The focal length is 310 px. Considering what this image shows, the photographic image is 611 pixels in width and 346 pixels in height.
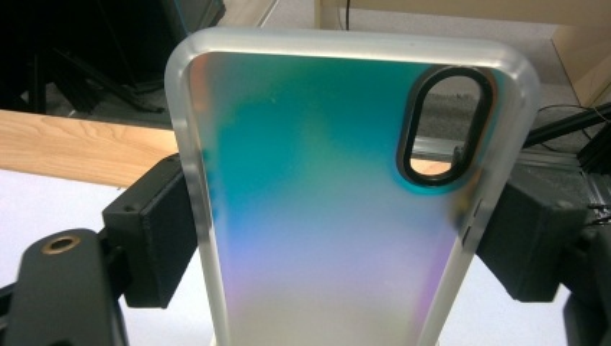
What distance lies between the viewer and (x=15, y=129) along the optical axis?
0.405 m

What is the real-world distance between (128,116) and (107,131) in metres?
1.152

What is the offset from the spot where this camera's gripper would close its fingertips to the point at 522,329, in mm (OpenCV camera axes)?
(146, 105, 109)

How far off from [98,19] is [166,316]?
4.260ft

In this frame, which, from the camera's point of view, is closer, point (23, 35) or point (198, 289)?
point (198, 289)

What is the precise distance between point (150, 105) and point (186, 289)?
4.453ft

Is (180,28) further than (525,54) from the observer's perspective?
No

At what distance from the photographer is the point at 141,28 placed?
4.148 feet

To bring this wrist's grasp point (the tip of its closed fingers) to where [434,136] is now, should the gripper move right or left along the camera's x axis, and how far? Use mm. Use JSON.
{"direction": "right", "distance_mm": 529}

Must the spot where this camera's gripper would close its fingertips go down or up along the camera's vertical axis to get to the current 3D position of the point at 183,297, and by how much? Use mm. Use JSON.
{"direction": "down", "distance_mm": 92}

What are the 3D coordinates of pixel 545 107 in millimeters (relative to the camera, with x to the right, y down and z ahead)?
(1077, -293, 1392)

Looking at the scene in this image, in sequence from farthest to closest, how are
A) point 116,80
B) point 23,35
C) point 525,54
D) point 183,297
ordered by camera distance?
point 525,54 > point 116,80 > point 23,35 > point 183,297

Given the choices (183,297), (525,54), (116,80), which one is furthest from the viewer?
(525,54)

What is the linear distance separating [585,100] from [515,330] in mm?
1674

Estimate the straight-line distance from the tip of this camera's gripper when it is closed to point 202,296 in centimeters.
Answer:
18.3

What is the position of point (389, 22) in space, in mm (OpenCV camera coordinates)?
(512, -908, 1882)

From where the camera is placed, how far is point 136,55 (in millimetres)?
1366

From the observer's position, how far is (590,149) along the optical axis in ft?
3.804

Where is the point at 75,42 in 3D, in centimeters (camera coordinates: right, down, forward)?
(-91.3, -51.8, 123.7)

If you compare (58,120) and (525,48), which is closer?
(58,120)

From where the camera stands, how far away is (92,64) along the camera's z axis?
1329mm

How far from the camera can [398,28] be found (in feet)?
6.040

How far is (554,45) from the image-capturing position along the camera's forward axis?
1677mm

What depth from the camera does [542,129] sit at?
1126mm

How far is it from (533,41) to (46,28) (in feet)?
7.568

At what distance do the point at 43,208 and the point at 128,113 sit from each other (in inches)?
49.91

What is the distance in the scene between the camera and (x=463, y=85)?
4.830 ft
